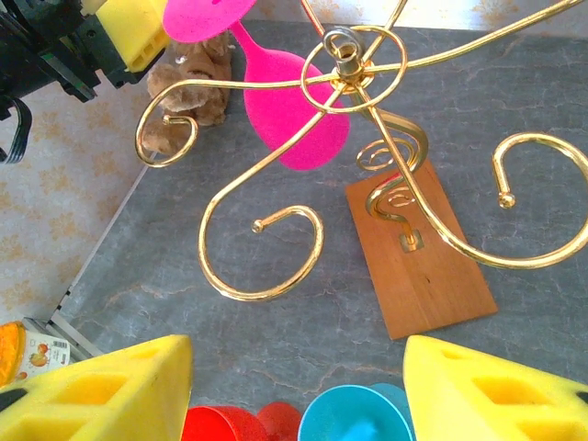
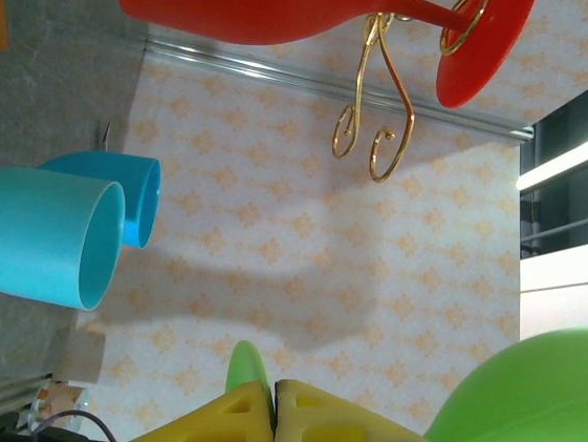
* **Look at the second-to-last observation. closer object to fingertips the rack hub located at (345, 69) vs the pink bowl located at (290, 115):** The rack hub
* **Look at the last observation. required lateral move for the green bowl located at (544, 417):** Right
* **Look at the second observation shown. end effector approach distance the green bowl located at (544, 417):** 18 mm
